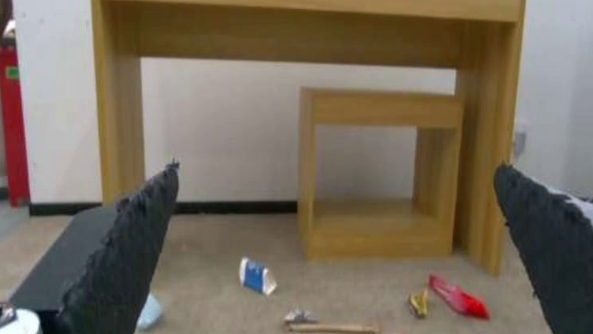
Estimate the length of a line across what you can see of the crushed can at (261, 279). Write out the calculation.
Physical size ≈ 12.8 cm
Opposite edges: (239, 269), (275, 285)
Size in pixels = sqrt((275 - 239)^2 + (285 - 269)^2) = 39 px
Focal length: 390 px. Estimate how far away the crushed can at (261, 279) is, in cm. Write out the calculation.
Distance from the camera = focal length * physical size / size in pixels = 390 * 12.8 / 39 = 128.0 cm
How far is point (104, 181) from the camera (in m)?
1.160
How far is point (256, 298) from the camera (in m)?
1.199
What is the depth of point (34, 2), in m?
1.620
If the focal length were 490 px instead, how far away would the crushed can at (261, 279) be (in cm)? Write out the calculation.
Distance from the camera = focal length * physical size / size in pixels = 490 * 12.8 / 39 = 160.8 cm
